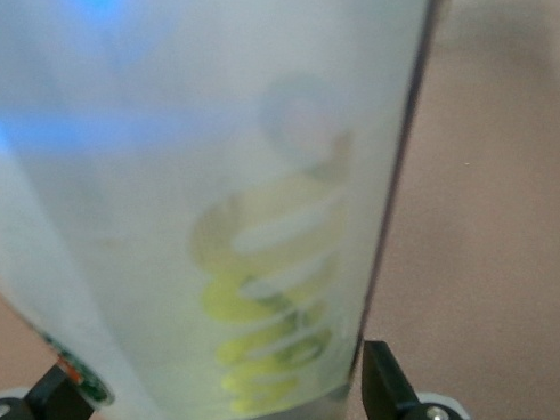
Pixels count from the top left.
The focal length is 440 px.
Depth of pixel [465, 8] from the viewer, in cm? 43.1 cm
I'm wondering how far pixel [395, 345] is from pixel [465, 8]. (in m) 0.371 m
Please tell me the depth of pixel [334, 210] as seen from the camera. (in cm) 14.7 cm
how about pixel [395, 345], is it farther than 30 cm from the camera no
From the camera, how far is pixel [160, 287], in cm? 6.7 cm
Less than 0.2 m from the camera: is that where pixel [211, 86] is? yes
